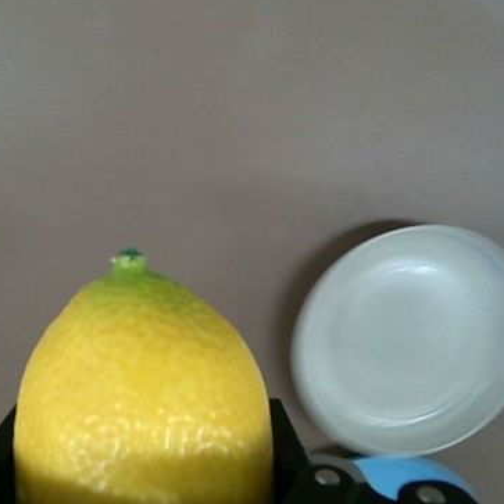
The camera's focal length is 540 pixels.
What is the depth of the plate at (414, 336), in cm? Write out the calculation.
Real span: about 19.2 cm
Opposite edges: (414, 227), (414, 454)
Span in the image = 454 - 227 = 227 px
Depth = focal length * real span / span in the image = 540 * 19.2 / 227 = 45.7 cm
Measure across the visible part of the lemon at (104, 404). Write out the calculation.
Real span: about 5.7 cm
Opposite edges: (17, 404), (267, 404)
Span in the image = 267 - 17 = 250 px
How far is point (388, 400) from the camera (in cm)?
45.2
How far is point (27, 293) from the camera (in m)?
0.424
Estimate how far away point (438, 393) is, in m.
0.456
